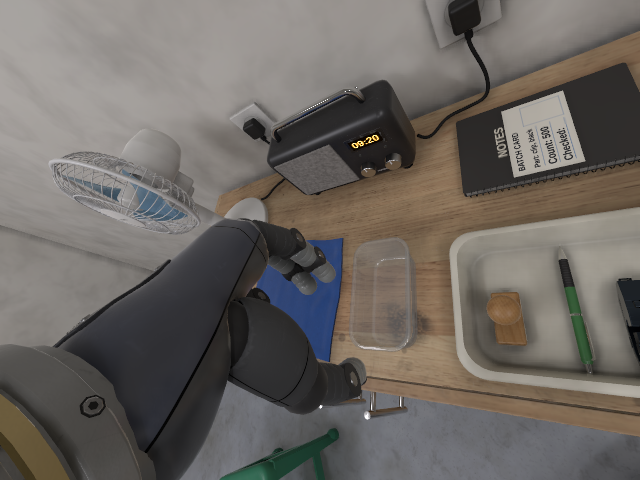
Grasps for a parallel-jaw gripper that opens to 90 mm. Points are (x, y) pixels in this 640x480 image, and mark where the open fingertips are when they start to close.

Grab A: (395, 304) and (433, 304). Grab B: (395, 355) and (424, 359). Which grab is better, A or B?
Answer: A

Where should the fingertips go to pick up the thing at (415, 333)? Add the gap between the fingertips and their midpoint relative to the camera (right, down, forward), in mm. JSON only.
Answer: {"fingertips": [[403, 300], [424, 301]], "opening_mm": 29, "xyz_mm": [133, 87, 404]}

